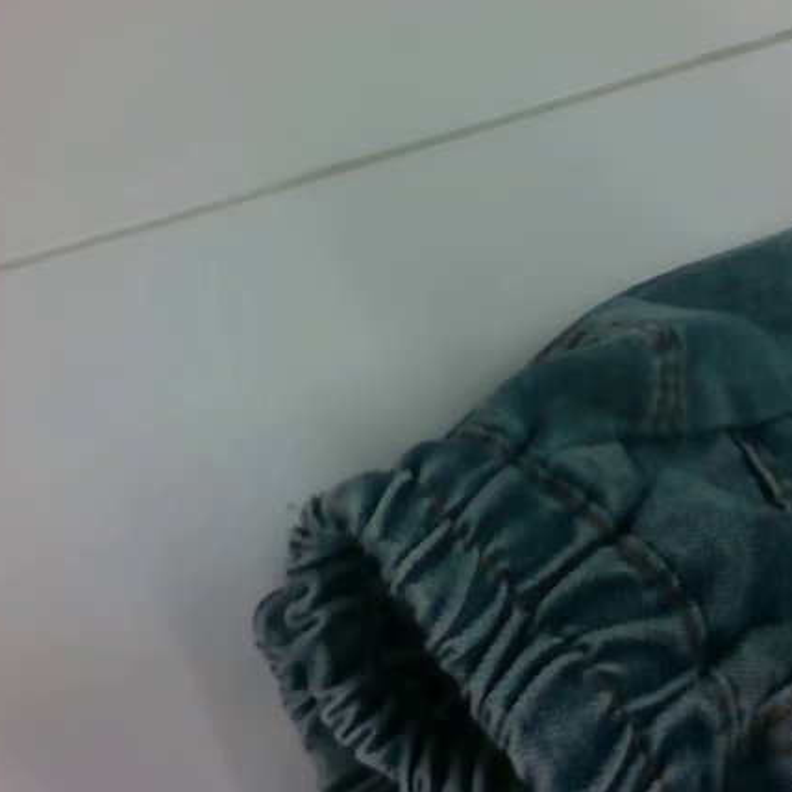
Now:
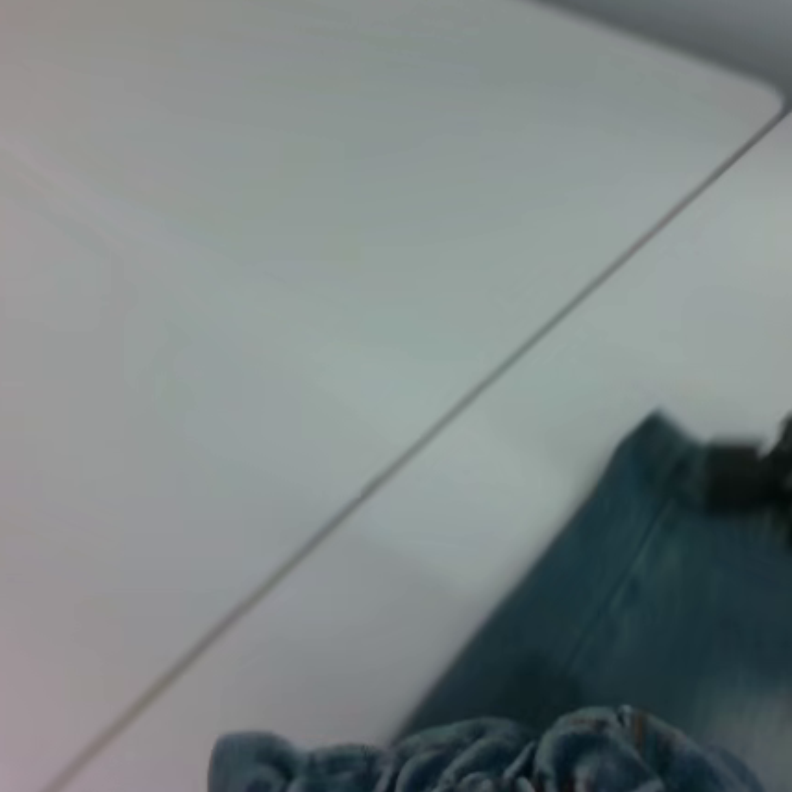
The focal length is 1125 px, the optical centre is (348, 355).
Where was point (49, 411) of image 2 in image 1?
out of view
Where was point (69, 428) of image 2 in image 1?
out of view
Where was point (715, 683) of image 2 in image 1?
out of view
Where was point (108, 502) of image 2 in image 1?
out of view
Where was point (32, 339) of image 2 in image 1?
out of view
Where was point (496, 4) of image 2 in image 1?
out of view
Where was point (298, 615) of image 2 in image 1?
out of view
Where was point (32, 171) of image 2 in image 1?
out of view
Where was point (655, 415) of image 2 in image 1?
out of view
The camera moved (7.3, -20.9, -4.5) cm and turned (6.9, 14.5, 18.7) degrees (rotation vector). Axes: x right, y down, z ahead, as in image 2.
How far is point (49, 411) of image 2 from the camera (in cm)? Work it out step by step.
Match in image 1: out of view, so can't triangulate
Depth: about 58.2 cm
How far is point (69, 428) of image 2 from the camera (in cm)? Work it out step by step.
Match in image 1: out of view, so can't triangulate
Depth: about 57.3 cm
